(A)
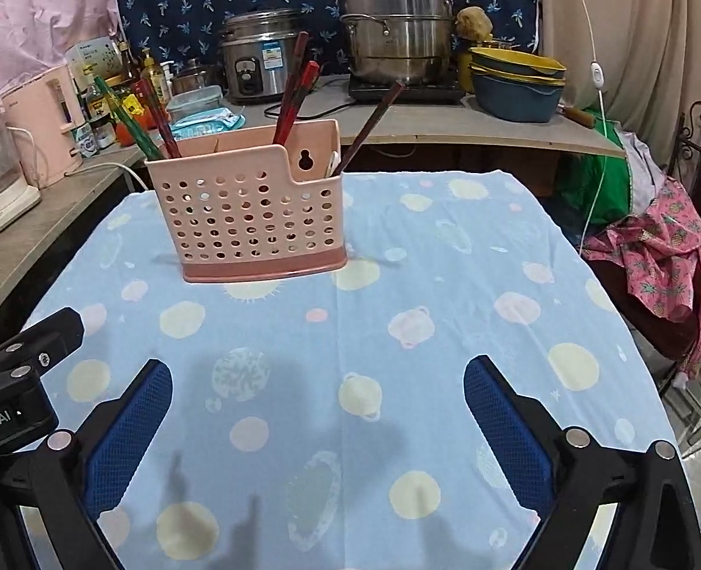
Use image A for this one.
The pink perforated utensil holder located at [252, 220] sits 333 millimeters from the camera.
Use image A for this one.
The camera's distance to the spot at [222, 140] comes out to 332 millimeters.
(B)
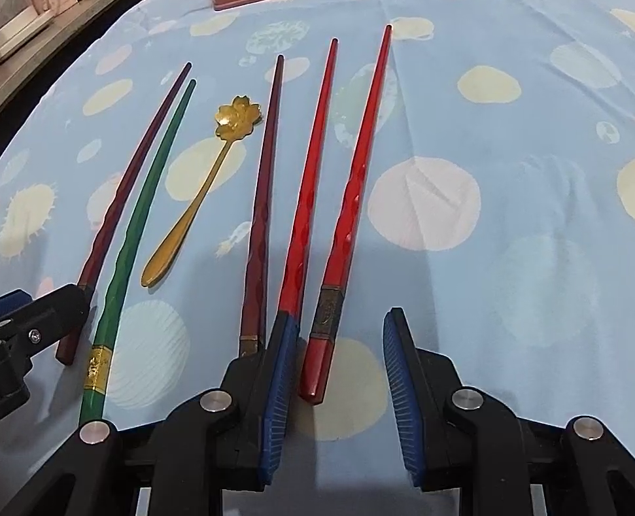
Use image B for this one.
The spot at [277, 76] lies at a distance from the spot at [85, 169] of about 143 millimeters.
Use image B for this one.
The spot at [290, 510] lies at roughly 104 millimeters from the camera.
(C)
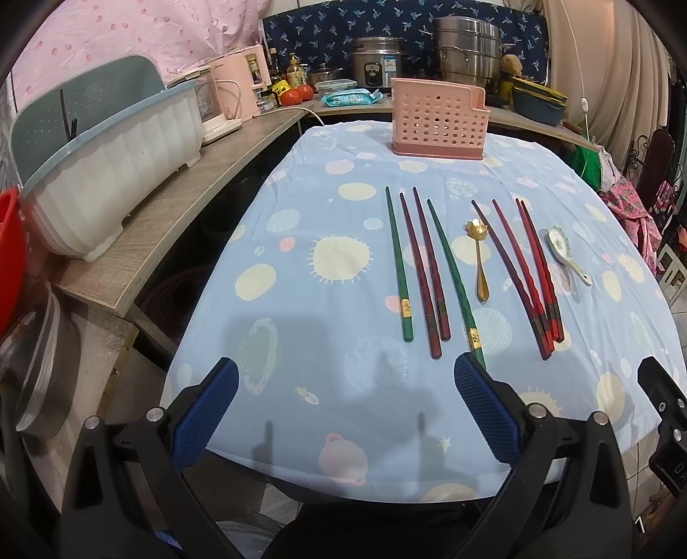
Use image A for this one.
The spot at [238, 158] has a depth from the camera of 288 millimeters.
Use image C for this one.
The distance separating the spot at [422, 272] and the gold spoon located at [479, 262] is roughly 68 millimeters.
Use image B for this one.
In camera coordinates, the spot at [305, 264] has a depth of 152 millimeters.
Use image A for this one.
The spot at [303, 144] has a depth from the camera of 350 millimeters.
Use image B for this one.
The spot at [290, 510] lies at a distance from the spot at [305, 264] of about 88 millimeters.
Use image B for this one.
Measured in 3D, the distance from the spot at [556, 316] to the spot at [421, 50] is 180 millimeters.
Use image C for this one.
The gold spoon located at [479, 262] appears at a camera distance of 256 millimeters.
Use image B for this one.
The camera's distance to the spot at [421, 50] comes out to 218 millimeters.
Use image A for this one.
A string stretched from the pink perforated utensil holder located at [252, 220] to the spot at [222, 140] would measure 93 millimeters.
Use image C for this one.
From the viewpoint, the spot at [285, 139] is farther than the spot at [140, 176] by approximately 333 millimeters.
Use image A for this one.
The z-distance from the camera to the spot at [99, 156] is 644 millimeters.
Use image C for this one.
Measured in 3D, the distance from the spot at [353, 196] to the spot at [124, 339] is 382 millimeters.
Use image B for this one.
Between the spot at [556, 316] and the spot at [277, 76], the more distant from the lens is the spot at [277, 76].
